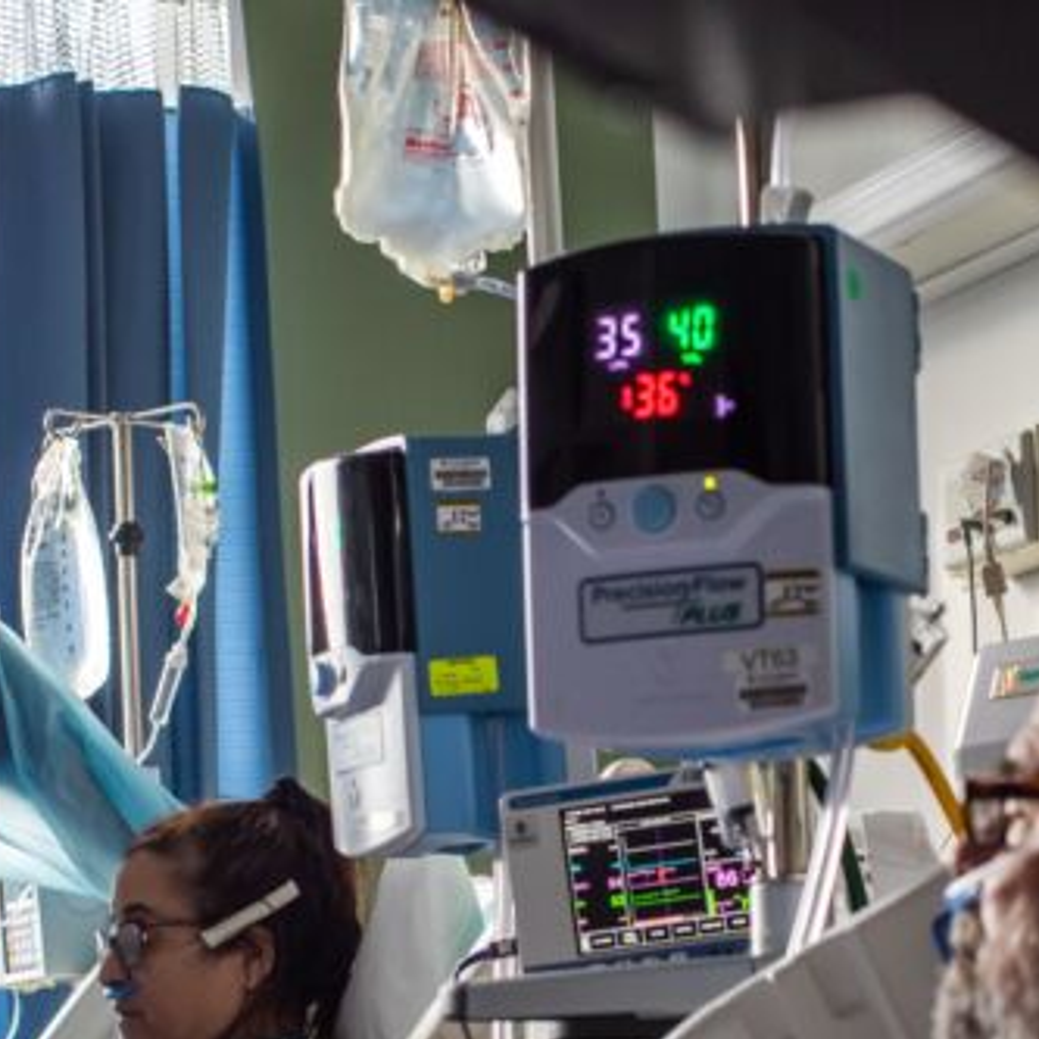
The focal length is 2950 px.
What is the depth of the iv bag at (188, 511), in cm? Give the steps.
Opposite edges: (188, 416), (194, 612)
Physical span ≈ 30.3 cm
Span in pixels = √((194 − 188)² + (612 − 416)²) = 196 px
Distance from the camera = focal length × physical span ÷ span in pixels = 2950 × 30.3 ÷ 196 = 456.0 cm
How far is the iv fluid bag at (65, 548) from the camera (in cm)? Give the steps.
Opposite edges: (55, 429), (70, 692)
Physical span ≈ 38.5 cm
Span in pixels = √((70 − 55)² + (692 − 429)²) = 263 px
Distance from the camera = focal length × physical span ÷ span in pixels = 2950 × 38.5 ÷ 263 = 431.8 cm
